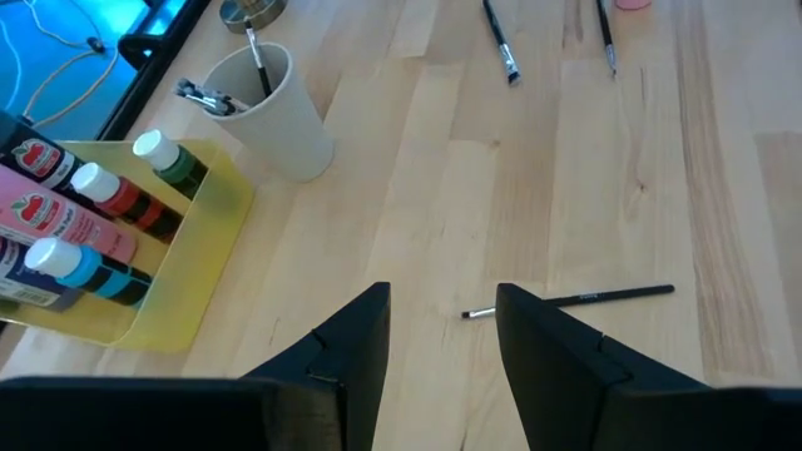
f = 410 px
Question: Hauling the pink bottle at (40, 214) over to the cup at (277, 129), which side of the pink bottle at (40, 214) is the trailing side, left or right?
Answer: left

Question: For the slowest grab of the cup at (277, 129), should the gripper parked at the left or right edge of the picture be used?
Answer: right

